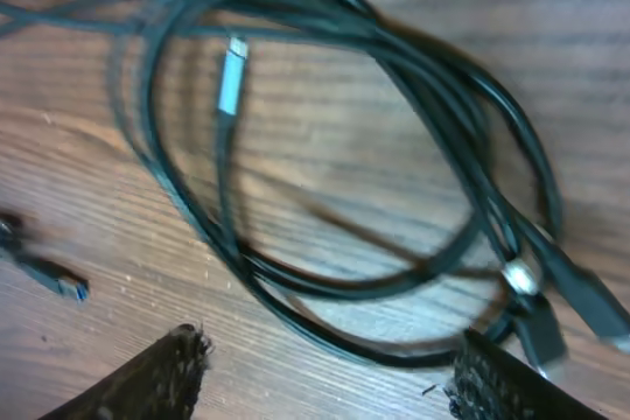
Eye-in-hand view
If this camera image were flipped horizontally once, which side of the dark plug seen at (601, 306) would the silver plug seen at (231, 76) be on: right or left?
Right

After a horizontal flip of the picture, which one should I tell a viewer is the leftmost, the dark plug seen at (601, 306) or the silver plug seen at (231, 76)?
The dark plug

